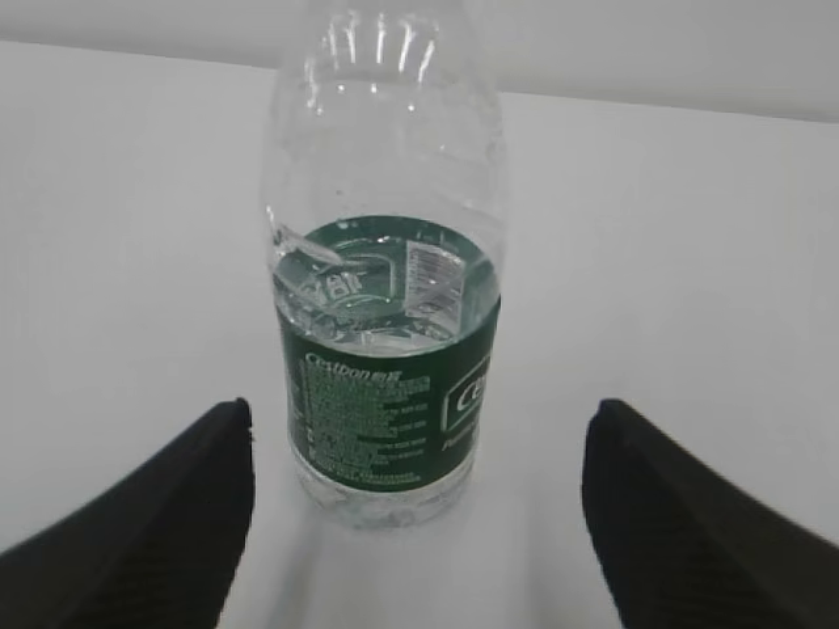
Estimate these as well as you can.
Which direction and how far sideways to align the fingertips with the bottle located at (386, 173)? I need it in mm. Looks like 13 mm left.
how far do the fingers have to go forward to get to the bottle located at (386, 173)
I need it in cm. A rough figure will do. Approximately 26 cm.
